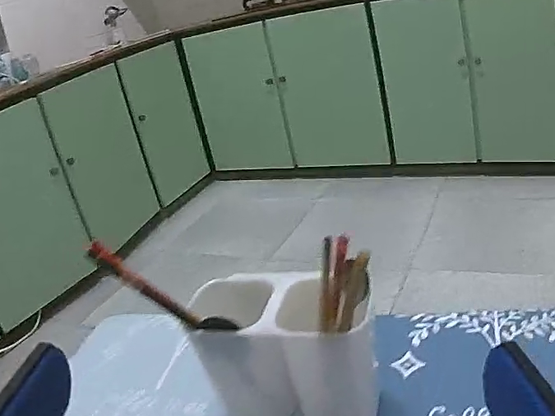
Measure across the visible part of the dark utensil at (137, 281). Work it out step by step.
True size ≈ 11.8 cm
Endpoints: (86, 251), (222, 331)
Size in the image = √((222 - 86)² + (331 - 251)²) = 158 px
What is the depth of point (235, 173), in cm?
249.5
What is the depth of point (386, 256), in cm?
157.3
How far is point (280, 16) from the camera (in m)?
1.989
